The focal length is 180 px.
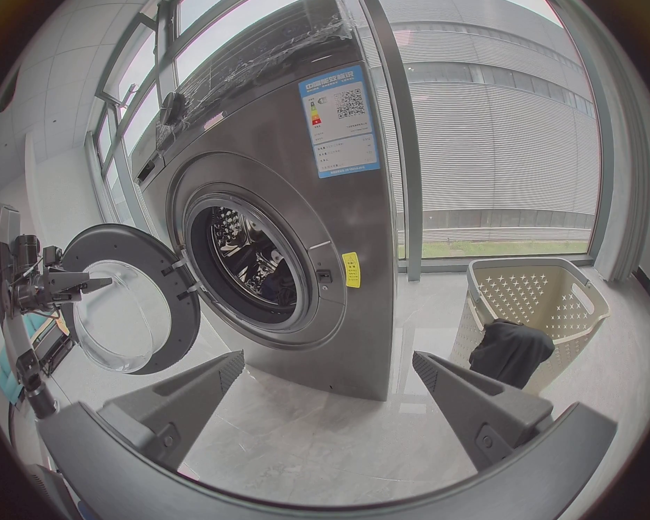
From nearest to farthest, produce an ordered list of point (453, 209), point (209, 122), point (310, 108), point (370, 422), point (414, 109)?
point (310, 108) < point (209, 122) < point (370, 422) < point (414, 109) < point (453, 209)

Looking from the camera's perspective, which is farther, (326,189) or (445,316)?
(445,316)

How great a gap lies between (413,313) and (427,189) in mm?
589

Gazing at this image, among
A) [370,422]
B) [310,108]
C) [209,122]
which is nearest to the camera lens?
[310,108]

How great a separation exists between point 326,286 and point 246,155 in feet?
0.71

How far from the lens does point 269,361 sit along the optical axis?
515mm

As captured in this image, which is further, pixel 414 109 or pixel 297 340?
pixel 414 109

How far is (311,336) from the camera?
364 mm

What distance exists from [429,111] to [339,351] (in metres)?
0.98

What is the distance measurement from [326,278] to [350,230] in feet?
0.30

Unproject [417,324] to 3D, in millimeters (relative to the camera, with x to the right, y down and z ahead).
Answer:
(379, 262, 666)

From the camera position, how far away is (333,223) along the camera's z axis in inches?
8.44

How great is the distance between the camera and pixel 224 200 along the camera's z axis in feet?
0.84

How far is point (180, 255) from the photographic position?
0.40 m

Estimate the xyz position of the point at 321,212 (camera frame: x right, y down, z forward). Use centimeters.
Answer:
(-0.4, -5.7, 21.2)

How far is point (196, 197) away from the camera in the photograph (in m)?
0.28

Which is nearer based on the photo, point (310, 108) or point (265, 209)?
point (310, 108)

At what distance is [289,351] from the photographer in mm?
419

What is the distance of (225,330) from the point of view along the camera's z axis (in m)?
0.51

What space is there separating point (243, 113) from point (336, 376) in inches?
21.92

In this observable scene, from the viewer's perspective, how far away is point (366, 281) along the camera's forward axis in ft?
0.79

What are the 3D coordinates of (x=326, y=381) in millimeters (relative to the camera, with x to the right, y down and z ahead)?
(3, 344, 454)

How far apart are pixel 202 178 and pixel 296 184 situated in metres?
0.19
